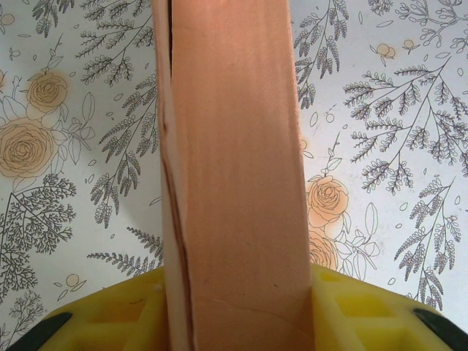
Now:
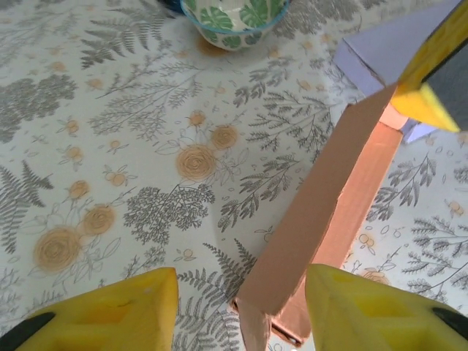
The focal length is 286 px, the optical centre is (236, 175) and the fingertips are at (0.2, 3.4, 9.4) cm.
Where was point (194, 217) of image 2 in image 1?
[58, 227]
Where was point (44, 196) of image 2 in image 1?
out of view
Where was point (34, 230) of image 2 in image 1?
out of view
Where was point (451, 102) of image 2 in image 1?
out of view
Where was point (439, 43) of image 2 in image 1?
out of view
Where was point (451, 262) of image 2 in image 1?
[400, 123]
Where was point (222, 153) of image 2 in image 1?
[56, 117]
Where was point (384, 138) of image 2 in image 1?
out of view
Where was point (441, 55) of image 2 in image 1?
out of view
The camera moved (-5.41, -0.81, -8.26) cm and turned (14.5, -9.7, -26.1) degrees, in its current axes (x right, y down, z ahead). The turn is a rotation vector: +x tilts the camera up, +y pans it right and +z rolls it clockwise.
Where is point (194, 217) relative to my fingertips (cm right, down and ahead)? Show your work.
Same point in image 1: (58, 227)
Lens distortion: small
Without the rotation = (58, 227) rotated by (-14.5, 9.7, 26.1) degrees = (92, 224)
Shift in x = 92 − 194 = -102 px
Pixels from centre = 92 − 236 = -144 px
Depth = (focal length × move right − pixels from centre × move ahead) / shift = (286 × (-5.41) − (-144) × (-8.26)) / (-102) = (-1547.26 − 1189.44) / (-102) = -2736.7 / (-102) = 26.8 cm
Right of the camera = (x − centre x) × depth / focal length = (194 − 236) × 26.8 / 286 = -3.9 cm
Down from the camera = (y − centre y) × depth / focal length = (217 − 175) × 26.8 / 286 = 3.9 cm
Offset = (right, down, depth) − fingertips = (-3.9, 3.9, 26.8) − (0.2, 3.4, 9.4) = (-4.1, 0.5, 17.4) cm
Between the fingers? no
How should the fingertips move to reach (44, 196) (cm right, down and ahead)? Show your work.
Same point in image 1: out of view, so can't triangulate
Depth by eye ≈ 27.3 cm
Right of the camera ≈ -18.6 cm
Down from the camera ≈ 2.0 cm
Offset = (right, down, depth) − fingertips = (-18.6, 2.0, 27.3) − (0.2, 3.4, 9.4) = (-18.8, -1.4, 17.9) cm
Between the fingers? no
